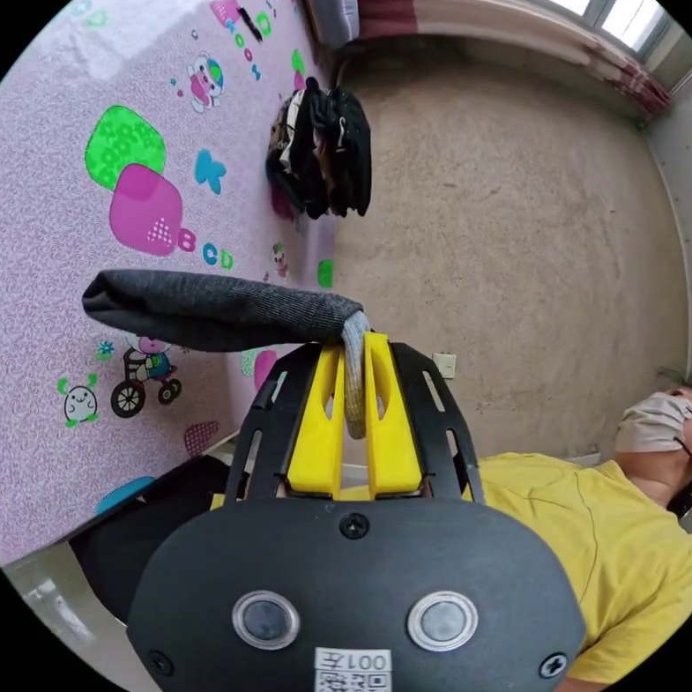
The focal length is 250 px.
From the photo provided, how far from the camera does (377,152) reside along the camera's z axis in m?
0.87

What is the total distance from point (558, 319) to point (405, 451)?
44.90 inches

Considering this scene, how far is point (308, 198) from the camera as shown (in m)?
0.60

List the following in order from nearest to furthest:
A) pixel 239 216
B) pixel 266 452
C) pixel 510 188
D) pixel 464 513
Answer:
pixel 464 513 < pixel 266 452 < pixel 239 216 < pixel 510 188

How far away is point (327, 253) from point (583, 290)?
1124mm

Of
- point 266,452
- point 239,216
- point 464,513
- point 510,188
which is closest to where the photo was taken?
point 464,513

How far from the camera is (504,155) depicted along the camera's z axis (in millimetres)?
756

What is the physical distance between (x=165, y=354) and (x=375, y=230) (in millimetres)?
864

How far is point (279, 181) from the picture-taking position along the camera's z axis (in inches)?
21.44

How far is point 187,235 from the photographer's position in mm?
304

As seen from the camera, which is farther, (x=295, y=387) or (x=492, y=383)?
(x=492, y=383)

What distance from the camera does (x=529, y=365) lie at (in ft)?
2.80

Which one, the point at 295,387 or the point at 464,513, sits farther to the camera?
the point at 295,387

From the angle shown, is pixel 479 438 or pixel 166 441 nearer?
pixel 166 441

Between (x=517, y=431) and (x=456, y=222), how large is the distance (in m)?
0.92

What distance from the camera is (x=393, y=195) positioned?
884mm

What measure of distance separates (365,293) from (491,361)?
0.57 meters

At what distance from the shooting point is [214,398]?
0.39 meters

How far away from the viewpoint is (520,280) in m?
0.82

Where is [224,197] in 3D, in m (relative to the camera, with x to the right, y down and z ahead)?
(-0.226, -0.266, 0.376)

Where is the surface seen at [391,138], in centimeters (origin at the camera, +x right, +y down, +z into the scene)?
(18.4, -90.4, 85.1)

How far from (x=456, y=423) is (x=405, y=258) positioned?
92.5cm

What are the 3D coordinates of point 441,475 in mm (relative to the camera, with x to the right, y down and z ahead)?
(27, 37, 63)
